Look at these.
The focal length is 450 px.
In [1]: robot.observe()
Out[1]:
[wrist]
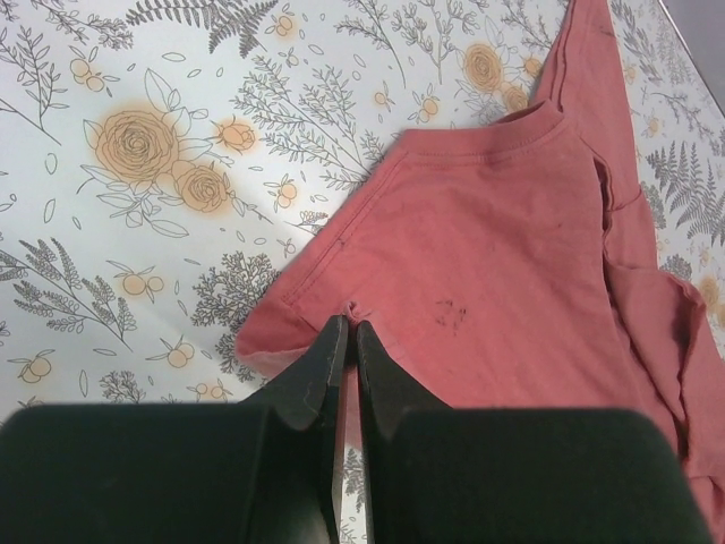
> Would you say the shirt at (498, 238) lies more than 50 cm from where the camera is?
No.
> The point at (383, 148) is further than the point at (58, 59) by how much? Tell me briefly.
Looks like 8.0 cm.
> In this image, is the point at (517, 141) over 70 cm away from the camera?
No.
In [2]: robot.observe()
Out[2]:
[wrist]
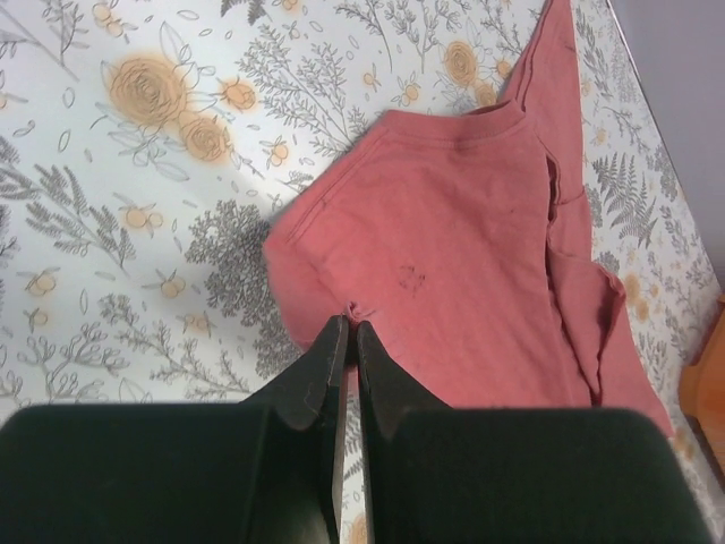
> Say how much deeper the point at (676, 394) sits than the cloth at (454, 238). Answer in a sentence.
The point at (676, 394) is 22.3 cm farther back.
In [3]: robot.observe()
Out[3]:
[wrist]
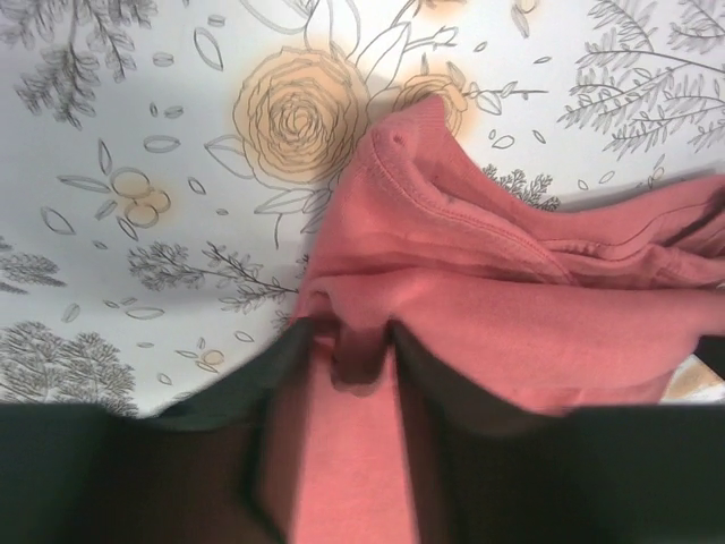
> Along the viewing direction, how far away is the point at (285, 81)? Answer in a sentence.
Its depth is about 12.1 cm.
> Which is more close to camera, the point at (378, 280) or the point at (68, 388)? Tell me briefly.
Closer: the point at (378, 280)
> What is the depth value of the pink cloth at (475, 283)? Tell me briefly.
Roughly 14.4 cm.
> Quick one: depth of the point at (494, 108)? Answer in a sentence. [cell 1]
It's roughly 35.6 cm from the lens.
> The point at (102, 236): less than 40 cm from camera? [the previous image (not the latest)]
Yes.
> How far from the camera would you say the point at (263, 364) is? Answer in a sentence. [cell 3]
It's 10.2 cm away.
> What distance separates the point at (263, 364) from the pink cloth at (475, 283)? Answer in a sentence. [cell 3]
That's roughly 7.6 cm.
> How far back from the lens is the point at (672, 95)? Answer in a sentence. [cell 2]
I'd say 56.7 cm.
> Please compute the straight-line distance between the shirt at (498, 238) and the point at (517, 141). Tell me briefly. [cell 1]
Roughly 7.3 cm in a straight line.
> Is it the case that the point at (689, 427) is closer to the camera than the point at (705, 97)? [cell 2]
No.
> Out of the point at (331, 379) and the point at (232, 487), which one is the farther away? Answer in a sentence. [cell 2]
It's the point at (331, 379).
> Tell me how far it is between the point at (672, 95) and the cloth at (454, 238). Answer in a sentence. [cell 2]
That's roughly 41.4 cm.
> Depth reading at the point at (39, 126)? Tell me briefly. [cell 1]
Looks like 22.7 cm.
